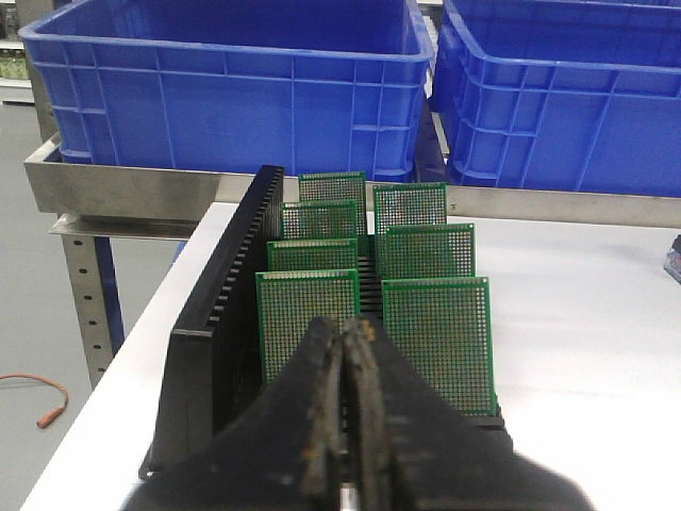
The camera sees the surface at column 325, row 219 at a depth of 41 cm.
The surface at column 131, row 75 lies at roughly 54 cm from the camera.
From the viewpoint of this photo, the surface at column 403, row 82 is 54 cm away.
